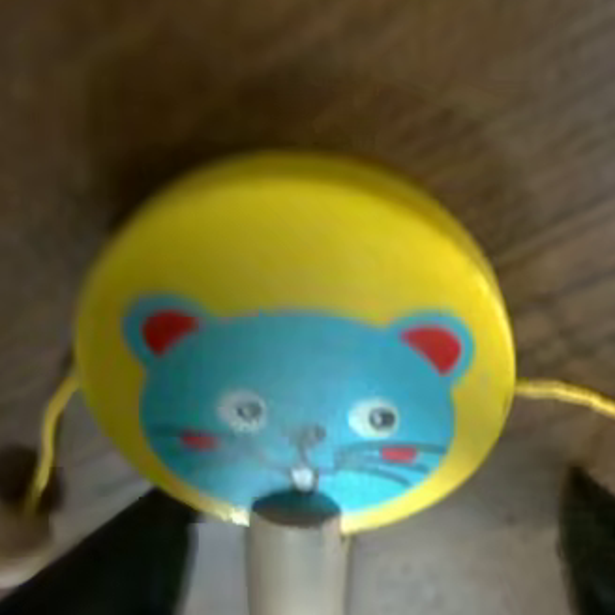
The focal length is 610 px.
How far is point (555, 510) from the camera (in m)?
0.099
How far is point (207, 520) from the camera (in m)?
0.100
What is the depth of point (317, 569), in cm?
8.0
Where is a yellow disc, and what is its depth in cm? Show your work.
Location: (293, 334)
Endpoints: (78, 321), (513, 358)
Size in pixels = sqrt((513 - 78)^2 + (358 - 321)^2) = 437 px
Physical size: about 4.8 cm
Distance = focal length * physical size / size in pixels = 610 * 4.8 / 437 = 6.7 cm
